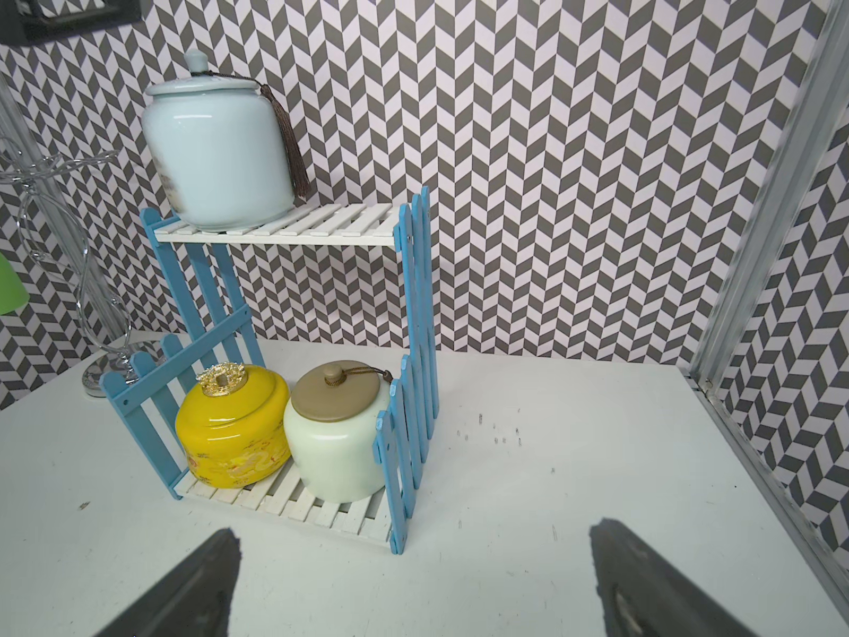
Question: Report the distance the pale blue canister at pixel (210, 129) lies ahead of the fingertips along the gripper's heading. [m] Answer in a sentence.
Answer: The gripper's remaining advance to be level with the pale blue canister at pixel (210, 129) is 0.284 m.

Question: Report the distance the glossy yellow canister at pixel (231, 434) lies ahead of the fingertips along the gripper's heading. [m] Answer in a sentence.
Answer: The gripper's remaining advance to be level with the glossy yellow canister at pixel (231, 434) is 0.232 m.

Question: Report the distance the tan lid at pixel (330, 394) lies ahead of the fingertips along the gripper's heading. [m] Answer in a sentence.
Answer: The gripper's remaining advance to be level with the tan lid at pixel (330, 394) is 0.245 m.

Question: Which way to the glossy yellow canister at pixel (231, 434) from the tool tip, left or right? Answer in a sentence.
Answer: Relative to the gripper, the glossy yellow canister at pixel (231, 434) is on the left.

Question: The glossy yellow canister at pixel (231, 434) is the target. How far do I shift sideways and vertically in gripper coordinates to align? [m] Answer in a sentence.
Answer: To line the gripper up with the glossy yellow canister at pixel (231, 434) in its own frame, it should move 0.177 m to the left and 0.174 m down.

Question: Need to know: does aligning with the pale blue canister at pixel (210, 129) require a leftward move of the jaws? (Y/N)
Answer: Y

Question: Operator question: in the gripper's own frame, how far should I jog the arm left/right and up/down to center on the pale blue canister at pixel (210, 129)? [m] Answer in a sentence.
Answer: The in-plane displacement from the gripper axis to the pale blue canister at pixel (210, 129) amounts to 0.162 m to the left and 0.097 m up.

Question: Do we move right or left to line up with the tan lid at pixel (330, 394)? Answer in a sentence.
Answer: In this image, the tan lid at pixel (330, 394) sits on the gripper's left.

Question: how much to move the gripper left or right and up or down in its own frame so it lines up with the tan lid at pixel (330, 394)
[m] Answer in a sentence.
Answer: Aligning the claw with the tan lid at pixel (330, 394) in the tool frame takes 0.069 m to the left and 0.135 m down.

